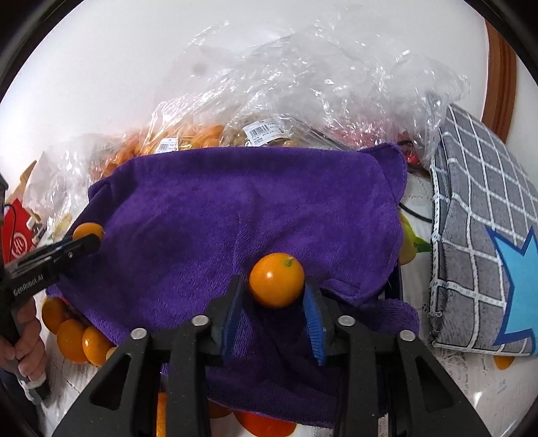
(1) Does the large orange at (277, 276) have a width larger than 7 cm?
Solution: No.
